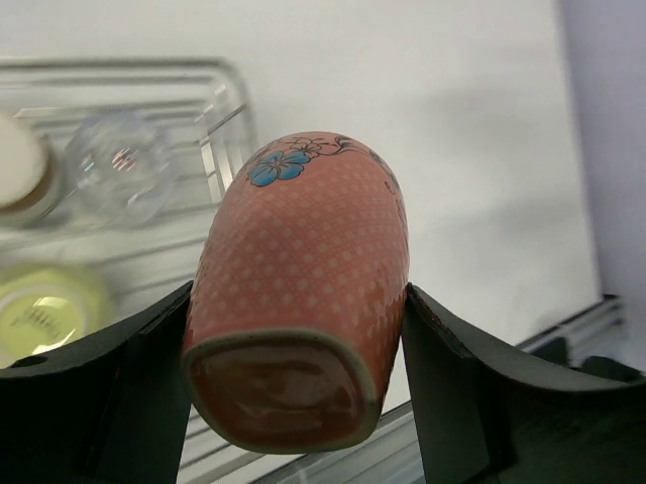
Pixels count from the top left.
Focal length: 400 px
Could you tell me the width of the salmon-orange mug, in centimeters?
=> Close to 6.2 centimetres.
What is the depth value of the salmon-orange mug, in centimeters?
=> 9.1 centimetres.
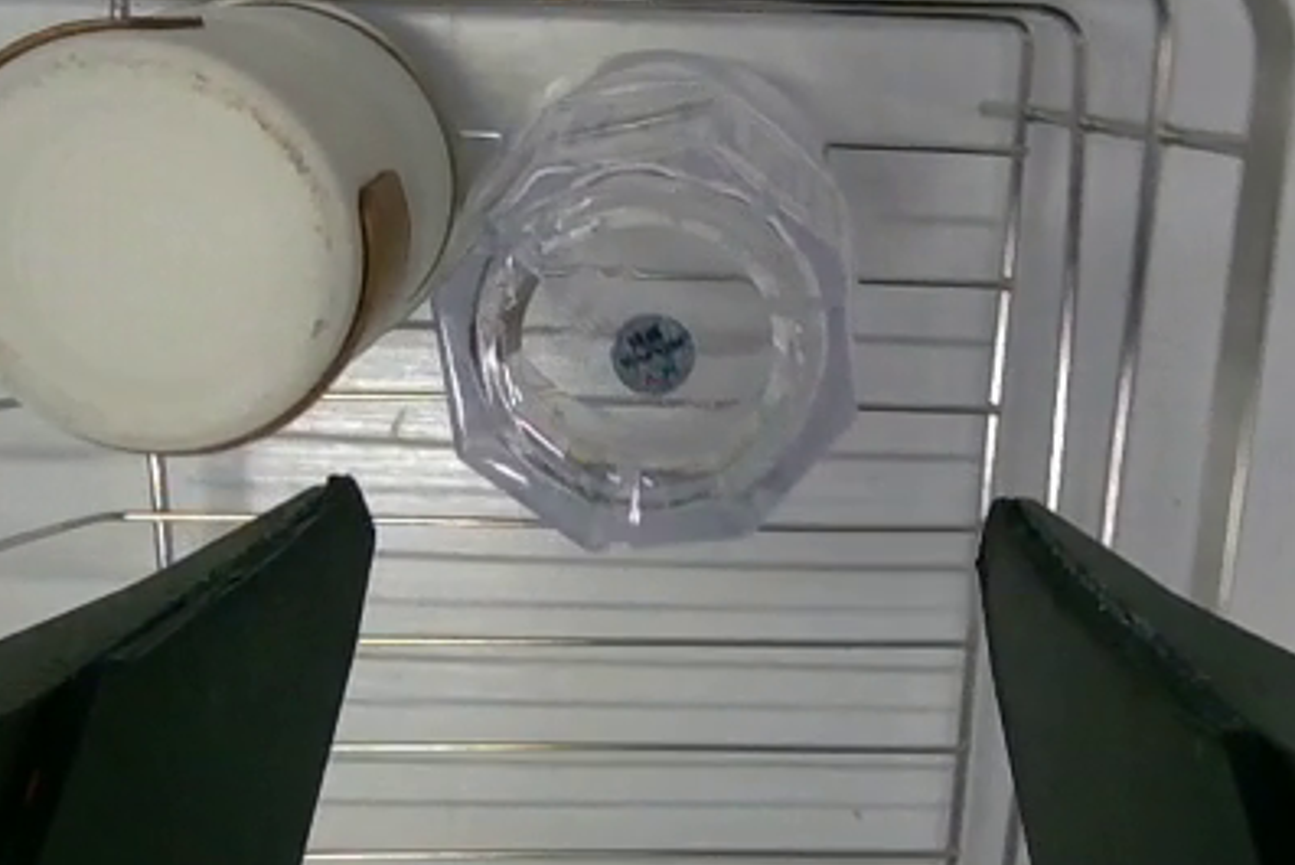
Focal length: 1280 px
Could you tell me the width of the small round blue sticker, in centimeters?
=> Close to 1.2 centimetres.
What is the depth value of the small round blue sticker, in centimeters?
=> 19.5 centimetres.
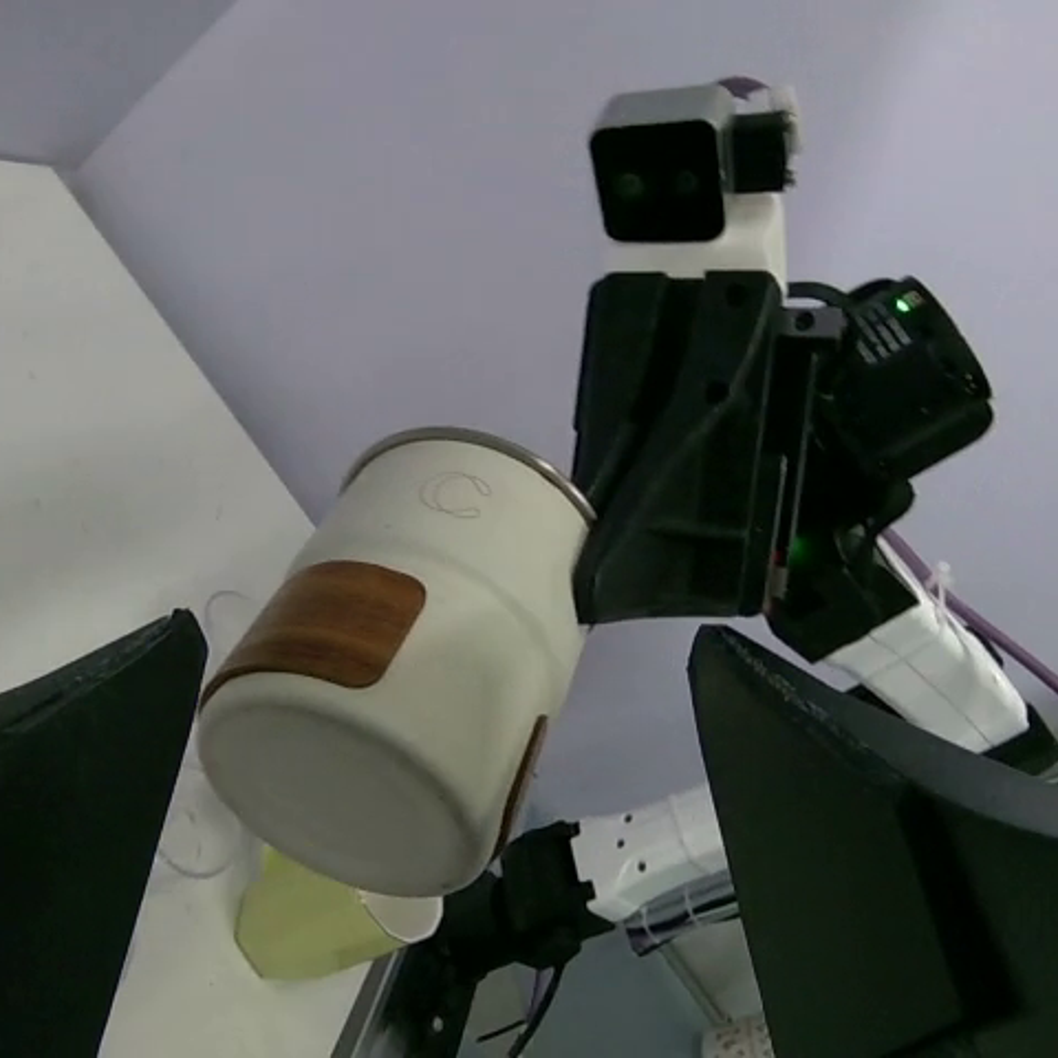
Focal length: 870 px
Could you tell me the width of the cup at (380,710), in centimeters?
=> Close to 6.3 centimetres.
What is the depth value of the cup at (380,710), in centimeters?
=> 15.4 centimetres.
